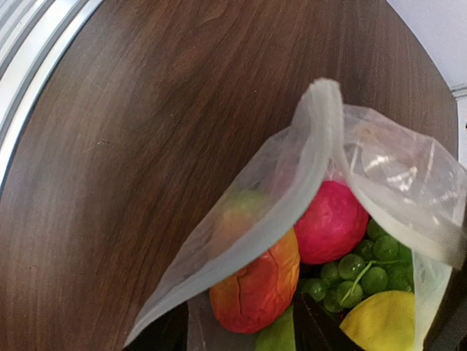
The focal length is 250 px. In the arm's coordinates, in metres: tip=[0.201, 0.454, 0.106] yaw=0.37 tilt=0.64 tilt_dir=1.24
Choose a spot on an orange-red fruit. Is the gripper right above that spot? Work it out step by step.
Orange-red fruit: at (255, 287)
Where the gripper would land: (188, 257)
Error right in the image ≈ 0.023 m
Error up in the image ≈ -0.007 m
Image right, in the arm's axes = (cos(yaw), sin(yaw)) = (cos(0.37), sin(0.37)) = (0.932, 0.362)
Image up, in the arm's axes = (-sin(yaw), cos(yaw)) = (-0.362, 0.932)
Move = error right × image right + error up × image up = 0.023 × (0.932, 0.362) + (-0.007) × (-0.362, 0.932) = (0.024, 0.002) m
Goal = tip + move = (0.201, 0.454) + (0.024, 0.002) = (0.225, 0.456) m
Distance to move = √(0.024² + 0.002²) = 0.024 m
Lined up (within 0.02 m)? 0.024 ≥ 0.02, so no
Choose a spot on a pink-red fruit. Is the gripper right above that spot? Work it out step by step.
Pink-red fruit: at (332, 223)
Where the gripper would land: (188, 257)
Error right in the image ≈ 0.077 m
Error up in the image ≈ 0.026 m
Image right, in the arm's axes = (cos(yaw), sin(yaw)) = (cos(0.37), sin(0.37)) = (0.932, 0.362)
Image up, in the arm's axes = (-sin(yaw), cos(yaw)) = (-0.362, 0.932)
Move = error right × image right + error up × image up = 0.077 × (0.932, 0.362) + 0.026 × (-0.362, 0.932) = (0.062, 0.052) m
Goal = tip + move = (0.201, 0.454) + (0.062, 0.052) = (0.263, 0.506) m
Distance to move = √(0.062² + 0.052²) = 0.081 m
Lined up (within 0.02 m)? 0.081 ≥ 0.02, so no
